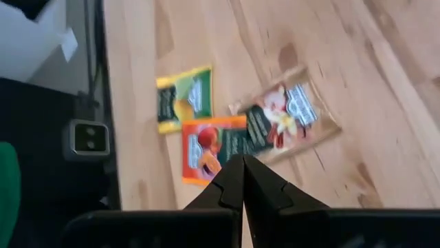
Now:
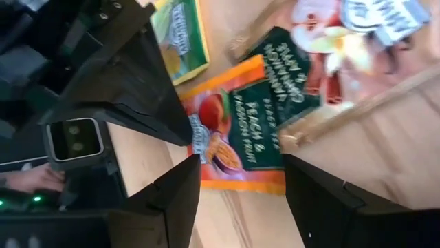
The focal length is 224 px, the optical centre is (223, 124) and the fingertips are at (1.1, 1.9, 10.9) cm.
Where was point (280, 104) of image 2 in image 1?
[252, 143]
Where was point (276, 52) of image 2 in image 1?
[254, 116]
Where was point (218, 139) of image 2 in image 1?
[210, 154]
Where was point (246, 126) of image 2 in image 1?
[230, 151]
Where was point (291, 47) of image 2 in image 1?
[262, 116]
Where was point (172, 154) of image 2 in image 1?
[171, 159]
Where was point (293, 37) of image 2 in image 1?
[264, 112]
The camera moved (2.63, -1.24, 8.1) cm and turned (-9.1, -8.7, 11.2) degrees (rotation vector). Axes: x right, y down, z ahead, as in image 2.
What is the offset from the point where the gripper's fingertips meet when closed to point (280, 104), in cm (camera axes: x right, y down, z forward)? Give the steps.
Match in image 1: (252, 143)
Lens distortion: small
Without the rotation = (252, 143) rotated by (9.1, 8.7, -11.2) degrees = (287, 98)
Parallax in x = 287 - 280 = 7 px, too small to triangulate
Estimated depth: about 10.1 cm
Right of the camera = (x - centre x) * depth / focal length = (280 - 223) * 10.1 / 224 = 2.6 cm
Down from the camera = (y - centre y) * depth / focal length = (104 - 124) * 10.1 / 224 = -0.9 cm
Offset = (right, down, depth) - fingertips = (2.6, -0.9, 10.1) - (1.1, 1.9, 10.9) = (1.5, -2.8, -0.8) cm
Between the fingers? no
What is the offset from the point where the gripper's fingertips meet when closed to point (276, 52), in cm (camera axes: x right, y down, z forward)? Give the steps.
Match in image 1: (254, 116)
Lens distortion: small, but the point shifts too little to triangulate reliably
Estimated depth: about 9.9 cm
Right of the camera = (x - centre x) * depth / focal length = (276 - 223) * 9.9 / 224 = 2.3 cm
Down from the camera = (y - centre y) * depth / focal length = (52 - 124) * 9.9 / 224 = -3.2 cm
Offset = (right, down, depth) - fingertips = (2.3, -3.2, 9.9) - (1.1, 1.9, 10.9) = (1.2, -5.1, -1.0) cm
Between the fingers? no
